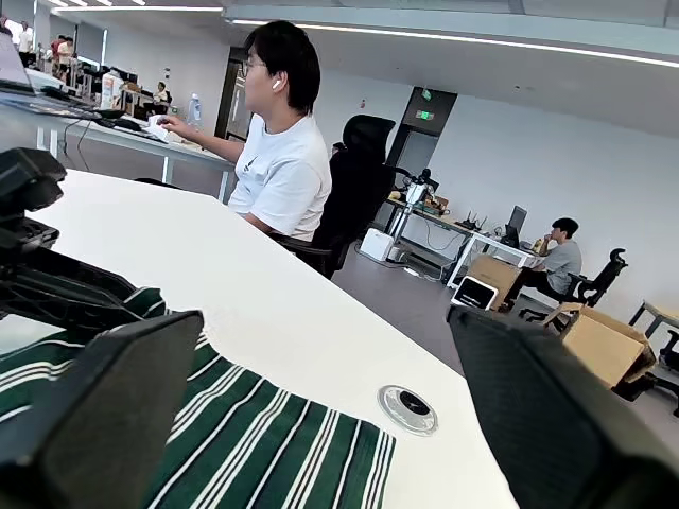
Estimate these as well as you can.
> Tell me the distance from the camera to the point at column 46, row 292. Reply in plain English.
Around 0.216 meters.
> Which is farther out, the point at column 108, row 251 or the striped shirt @ column 265, row 445? Reply in plain English.
I think the point at column 108, row 251.
> Camera distance of the point at column 177, row 440? Reply in plain English.
Somewhere near 0.210 meters.
